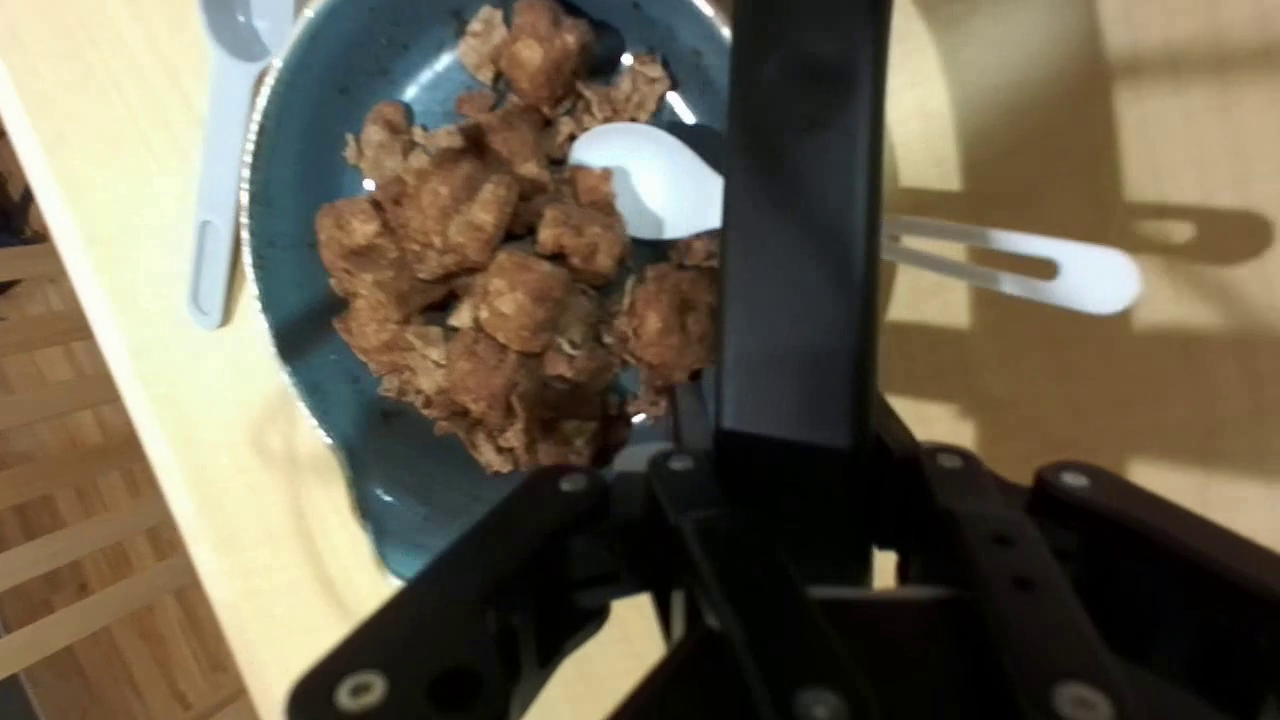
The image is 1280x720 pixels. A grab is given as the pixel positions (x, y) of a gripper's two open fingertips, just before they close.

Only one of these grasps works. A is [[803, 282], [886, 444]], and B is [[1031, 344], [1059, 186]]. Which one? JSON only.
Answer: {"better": "B", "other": "misses"}

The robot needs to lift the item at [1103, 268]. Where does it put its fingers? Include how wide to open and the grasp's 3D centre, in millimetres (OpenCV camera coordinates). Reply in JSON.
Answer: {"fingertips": [[1013, 356], [1073, 166]], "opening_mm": 45, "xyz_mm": [93, -23, 172]}

